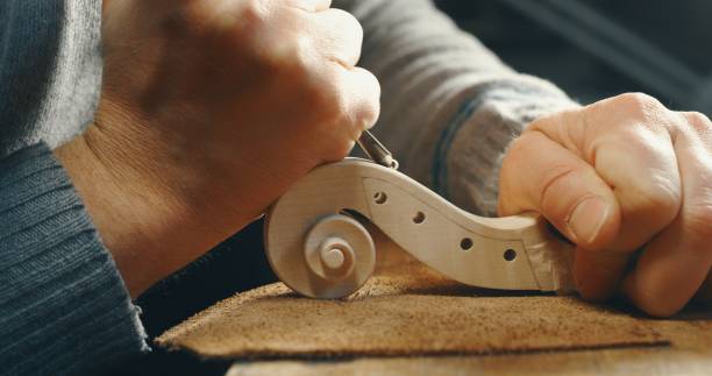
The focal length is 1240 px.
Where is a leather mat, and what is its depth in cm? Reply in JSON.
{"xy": [404, 320], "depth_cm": 42.4}
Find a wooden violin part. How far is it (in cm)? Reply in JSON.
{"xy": [411, 221], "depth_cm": 47.5}
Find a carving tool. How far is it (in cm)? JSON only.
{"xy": [376, 150], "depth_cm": 48.5}
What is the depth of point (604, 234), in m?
0.44
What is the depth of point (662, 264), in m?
0.45
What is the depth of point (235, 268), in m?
0.58
